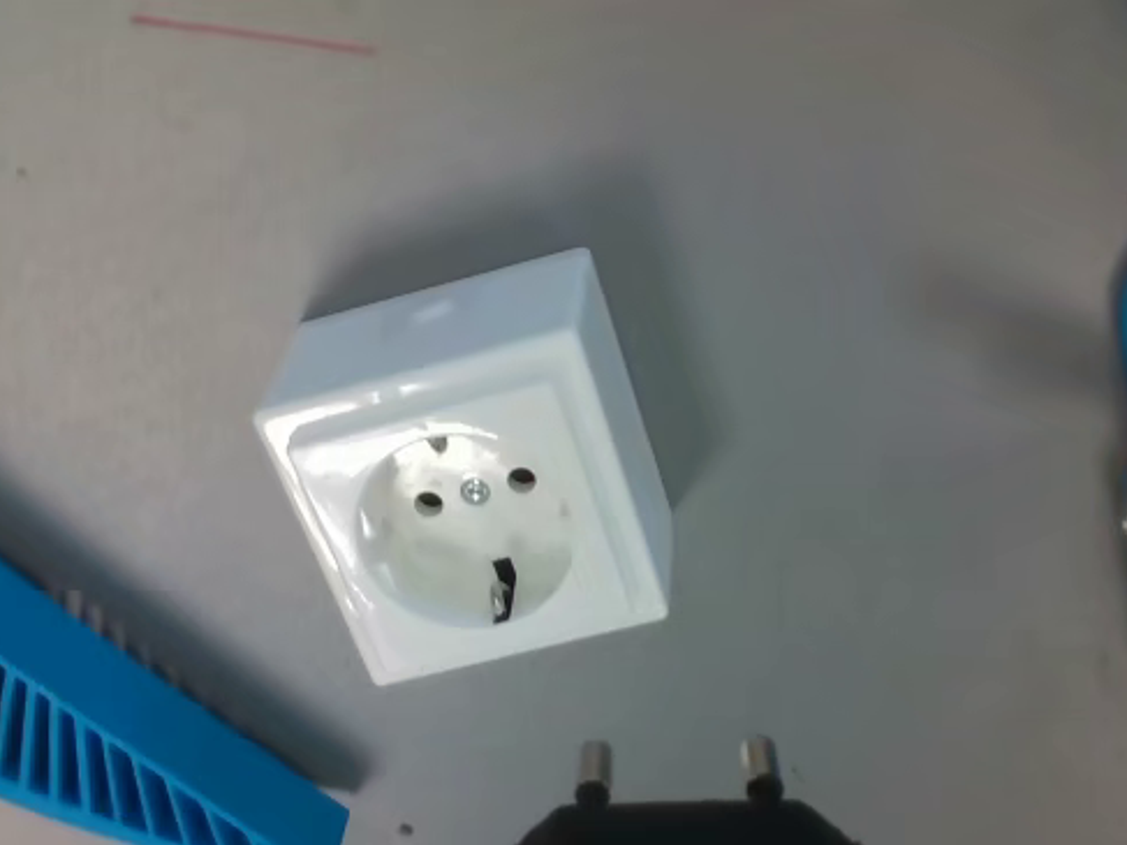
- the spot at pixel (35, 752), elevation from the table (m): 0.032
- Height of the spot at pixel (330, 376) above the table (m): 0.036
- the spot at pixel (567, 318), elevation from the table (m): 0.041
